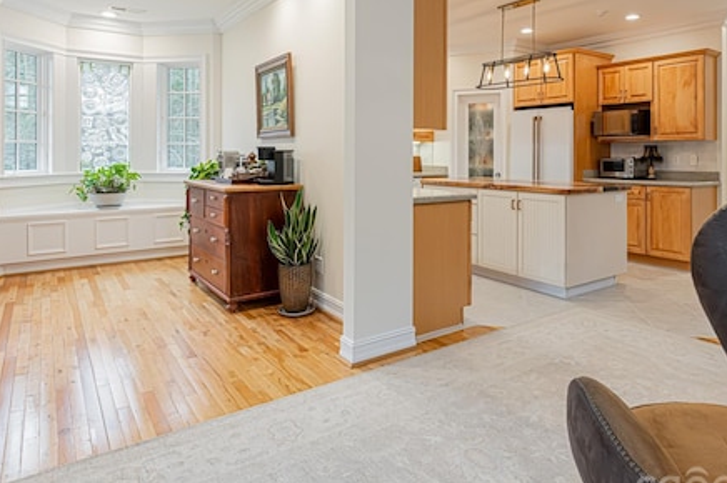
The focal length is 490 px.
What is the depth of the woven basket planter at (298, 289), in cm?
361.5
